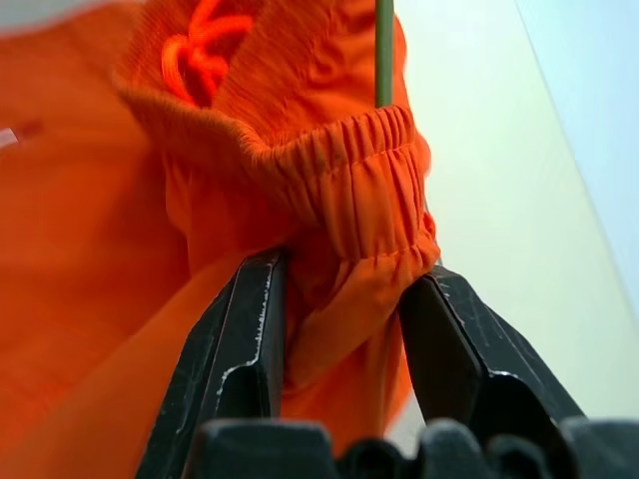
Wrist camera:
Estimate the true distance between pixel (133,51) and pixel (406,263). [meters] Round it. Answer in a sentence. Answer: As the crow flies, pixel (133,51) to pixel (406,263) is 0.09 meters.
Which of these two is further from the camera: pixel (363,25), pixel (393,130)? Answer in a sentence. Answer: Measured from the camera, the farther of pixel (363,25) and pixel (393,130) is pixel (363,25).
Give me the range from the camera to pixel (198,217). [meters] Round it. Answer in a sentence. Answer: The camera depth at pixel (198,217) is 0.11 meters.
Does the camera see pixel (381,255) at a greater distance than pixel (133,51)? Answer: no
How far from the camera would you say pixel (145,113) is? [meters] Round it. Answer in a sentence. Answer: In camera coordinates, pixel (145,113) has a depth of 0.10 meters.
